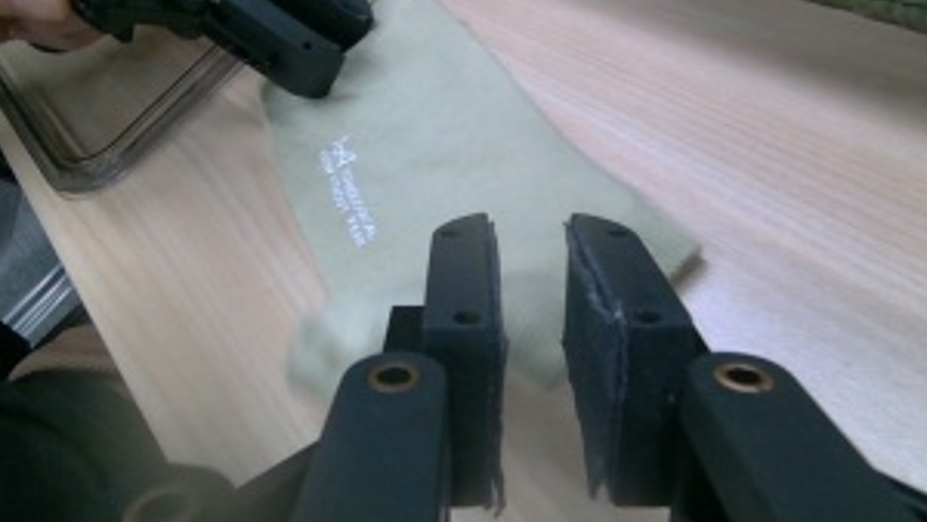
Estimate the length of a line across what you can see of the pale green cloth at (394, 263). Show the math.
Real size: about 9.8 cm
Edges: (292, 376), (536, 109)
Size in pixels = sqrt((536 - 292)^2 + (376 - 109)^2) = 362 px
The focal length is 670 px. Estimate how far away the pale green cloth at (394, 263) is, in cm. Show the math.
Depth = focal length * real size / size in pixels = 670 * 9.8 / 362 = 18.1 cm
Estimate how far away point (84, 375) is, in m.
0.302
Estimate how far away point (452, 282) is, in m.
0.083
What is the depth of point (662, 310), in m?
0.076
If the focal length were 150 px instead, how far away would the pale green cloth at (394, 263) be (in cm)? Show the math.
Depth = focal length * real size / size in pixels = 150 * 9.8 / 362 = 4.1 cm
